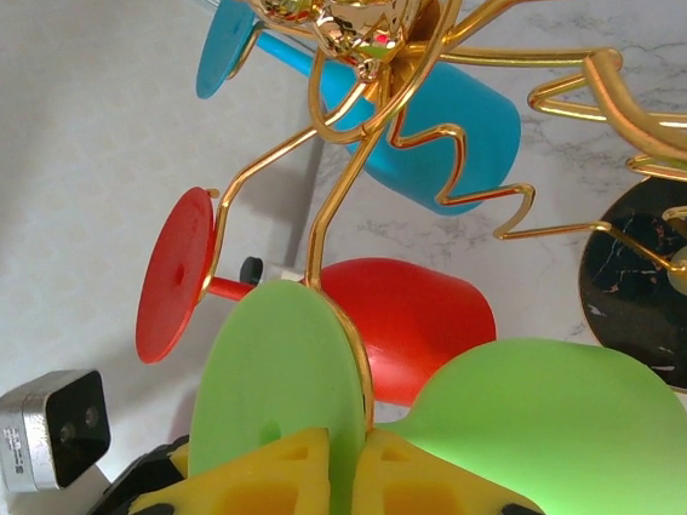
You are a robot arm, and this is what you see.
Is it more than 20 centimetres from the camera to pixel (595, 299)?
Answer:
Yes
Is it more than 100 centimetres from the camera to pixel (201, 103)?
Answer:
No
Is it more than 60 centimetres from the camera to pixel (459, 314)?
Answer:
No
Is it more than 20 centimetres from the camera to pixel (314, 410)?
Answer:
No
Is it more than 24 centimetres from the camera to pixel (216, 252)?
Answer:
No
